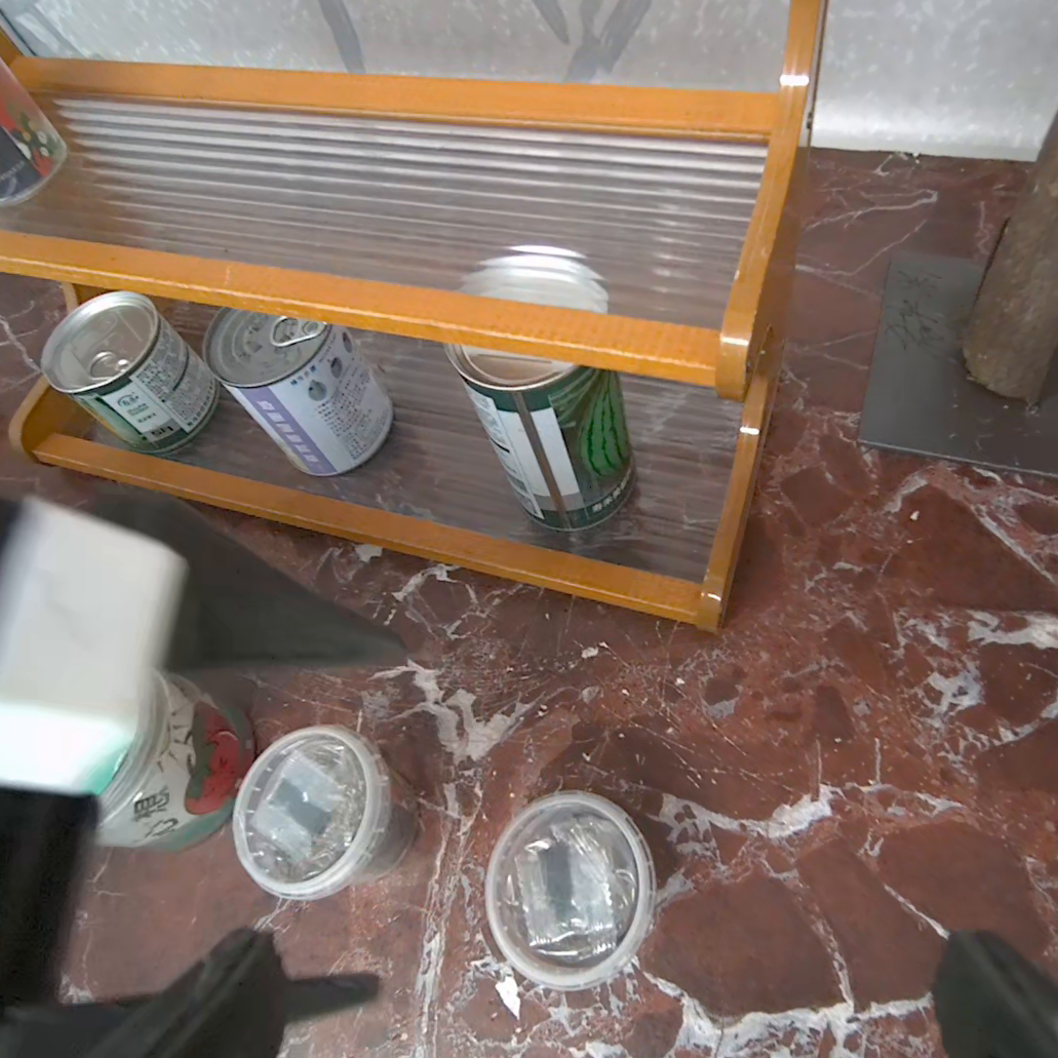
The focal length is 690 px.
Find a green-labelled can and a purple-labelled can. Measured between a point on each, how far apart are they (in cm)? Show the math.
Green-labelled can: pixel (550, 407), depth ≈ 30.5 cm
Purple-labelled can: pixel (290, 368), depth ≈ 37.2 cm
Difference across the image ≈ 14.8 cm
Depth difference = 37.2 − 30.5 = 6.7 cm
Straight-line distance = √(difference across the image² + depth difference²) = √(14.8² + 6.7²) = 16.2 cm
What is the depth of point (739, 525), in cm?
35.9
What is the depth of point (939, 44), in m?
0.480
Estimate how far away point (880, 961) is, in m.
0.310
